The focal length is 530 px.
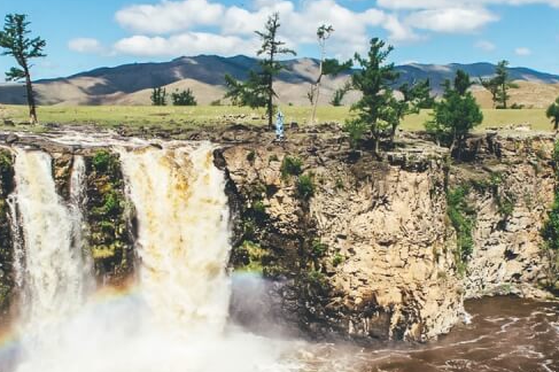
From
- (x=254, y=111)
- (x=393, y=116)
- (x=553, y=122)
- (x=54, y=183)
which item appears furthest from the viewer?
(x=254, y=111)

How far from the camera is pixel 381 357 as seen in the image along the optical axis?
29.2 metres

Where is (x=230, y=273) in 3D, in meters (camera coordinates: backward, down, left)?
(-32.67, 5.44, 3.03)

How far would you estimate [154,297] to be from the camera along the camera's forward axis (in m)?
31.6

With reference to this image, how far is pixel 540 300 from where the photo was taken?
38.4m

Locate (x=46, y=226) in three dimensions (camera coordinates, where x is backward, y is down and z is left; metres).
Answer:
(-28.99, 2.23, 12.50)

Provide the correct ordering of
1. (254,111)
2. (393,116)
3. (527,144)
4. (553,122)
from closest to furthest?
(393,116)
(527,144)
(553,122)
(254,111)

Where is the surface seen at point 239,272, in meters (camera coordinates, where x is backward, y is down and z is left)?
(-32.78, 5.39, 2.47)

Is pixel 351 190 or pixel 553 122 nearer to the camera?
pixel 351 190

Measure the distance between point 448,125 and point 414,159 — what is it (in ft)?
53.7

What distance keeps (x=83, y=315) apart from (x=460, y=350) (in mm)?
21718

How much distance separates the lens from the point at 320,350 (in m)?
30.4

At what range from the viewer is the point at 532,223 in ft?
139

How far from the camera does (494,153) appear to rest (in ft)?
145

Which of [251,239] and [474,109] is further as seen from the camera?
[474,109]

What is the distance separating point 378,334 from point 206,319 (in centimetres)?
1039

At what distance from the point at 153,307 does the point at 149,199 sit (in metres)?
6.43

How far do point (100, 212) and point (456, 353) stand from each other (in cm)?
2194

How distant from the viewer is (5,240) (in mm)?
27737

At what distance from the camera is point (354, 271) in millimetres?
31308

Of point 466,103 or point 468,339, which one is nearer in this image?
point 468,339

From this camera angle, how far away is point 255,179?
32966mm

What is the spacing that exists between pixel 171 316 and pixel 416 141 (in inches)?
967
